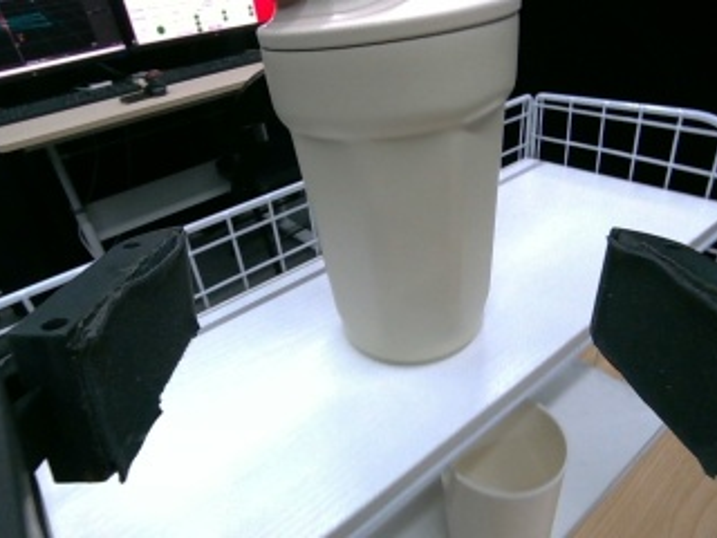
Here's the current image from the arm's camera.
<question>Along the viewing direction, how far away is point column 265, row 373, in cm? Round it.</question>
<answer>That's 25 cm.</answer>
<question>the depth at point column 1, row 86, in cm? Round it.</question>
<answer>The camera is 155 cm from point column 1, row 86.</answer>
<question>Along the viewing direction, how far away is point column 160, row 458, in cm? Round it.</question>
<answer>Point column 160, row 458 sits about 21 cm away.</answer>
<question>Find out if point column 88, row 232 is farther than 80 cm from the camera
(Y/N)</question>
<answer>Y</answer>
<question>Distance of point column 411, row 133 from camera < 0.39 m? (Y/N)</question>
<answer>Y</answer>
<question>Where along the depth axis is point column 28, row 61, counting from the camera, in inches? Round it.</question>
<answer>That's 61 in.</answer>
